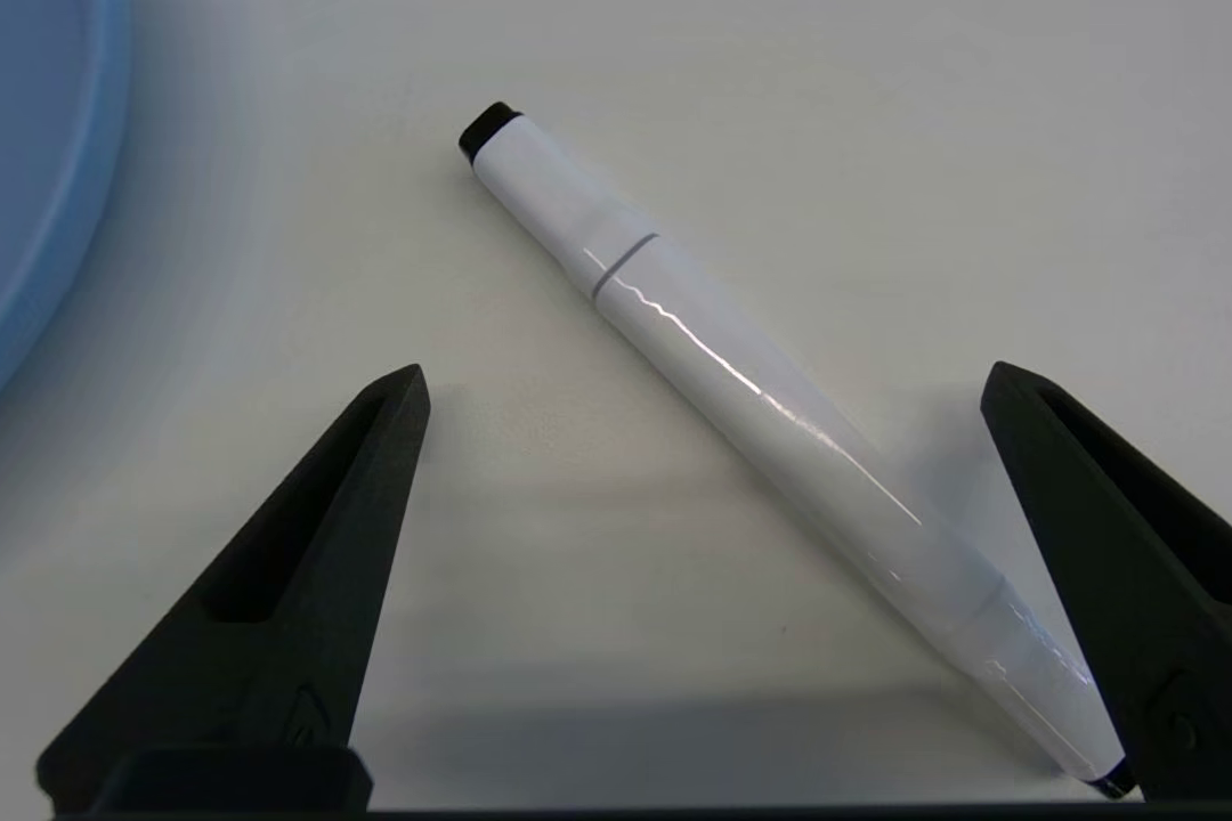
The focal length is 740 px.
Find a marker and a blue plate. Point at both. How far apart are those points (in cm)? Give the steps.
Marker: pixel (662, 300), depth: about 12.0 cm
Blue plate: pixel (23, 58), depth: about 13.4 cm
Difference in the image plane: about 12.6 cm
Depth difference = 13.4 - 12.0 = 1.4 cm
Straight-line distance = sqrt(difference in the image plane^2 + depth difference^2) = sqrt(12.6^2 + 1.4^2) = 12.7 cm
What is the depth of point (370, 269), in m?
0.13
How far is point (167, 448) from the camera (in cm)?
12.9
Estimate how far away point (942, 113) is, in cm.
13.9
